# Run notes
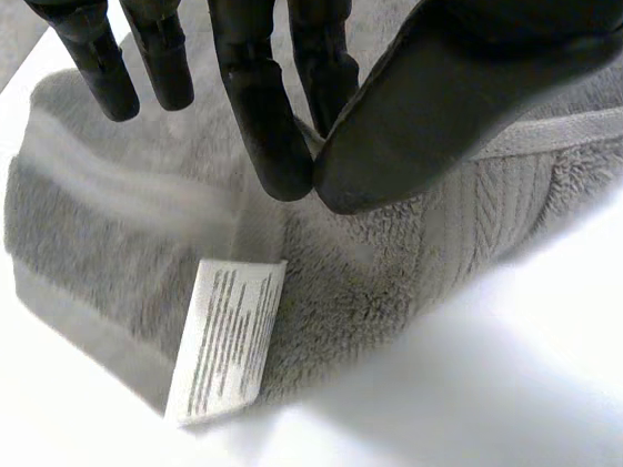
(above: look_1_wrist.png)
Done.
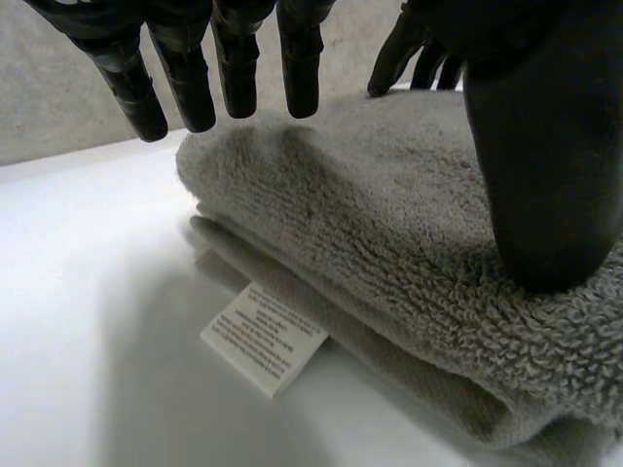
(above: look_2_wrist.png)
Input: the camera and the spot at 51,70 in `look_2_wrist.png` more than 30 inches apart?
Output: No
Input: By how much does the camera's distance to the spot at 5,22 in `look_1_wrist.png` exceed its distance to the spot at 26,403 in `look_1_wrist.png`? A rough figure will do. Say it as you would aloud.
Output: Eleven inches
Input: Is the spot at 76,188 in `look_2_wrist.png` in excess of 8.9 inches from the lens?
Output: Yes
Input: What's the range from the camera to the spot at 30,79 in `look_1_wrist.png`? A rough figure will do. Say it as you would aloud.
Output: Twenty inches
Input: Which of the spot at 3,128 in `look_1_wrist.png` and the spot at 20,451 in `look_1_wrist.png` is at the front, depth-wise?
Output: The spot at 20,451 in `look_1_wrist.png`
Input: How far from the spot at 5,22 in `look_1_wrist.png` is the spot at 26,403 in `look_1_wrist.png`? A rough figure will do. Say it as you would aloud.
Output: Twenty inches
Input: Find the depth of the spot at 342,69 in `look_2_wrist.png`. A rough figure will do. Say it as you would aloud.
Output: Thirty-two inches
